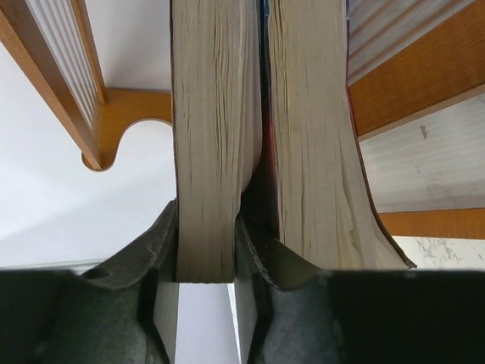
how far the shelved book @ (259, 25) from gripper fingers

About 3.1 inches

